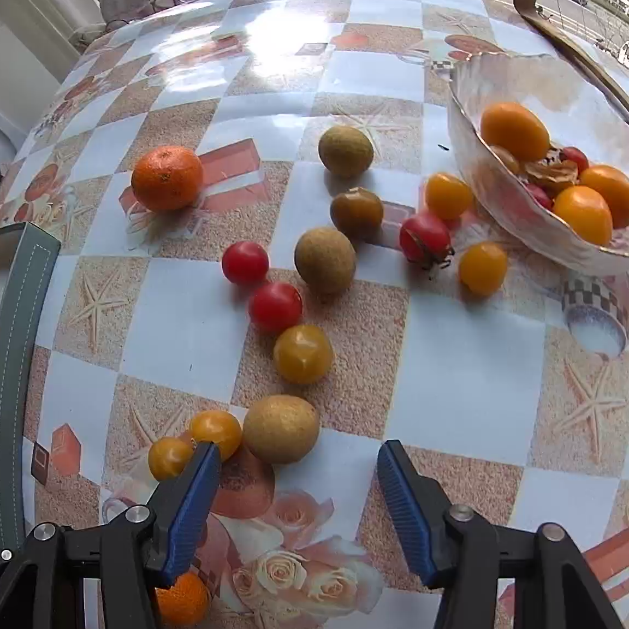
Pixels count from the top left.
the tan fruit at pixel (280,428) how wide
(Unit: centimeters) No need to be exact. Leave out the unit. 3
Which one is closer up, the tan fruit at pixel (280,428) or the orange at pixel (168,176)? tan fruit
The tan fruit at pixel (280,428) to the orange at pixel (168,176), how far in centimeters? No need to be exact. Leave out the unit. 13
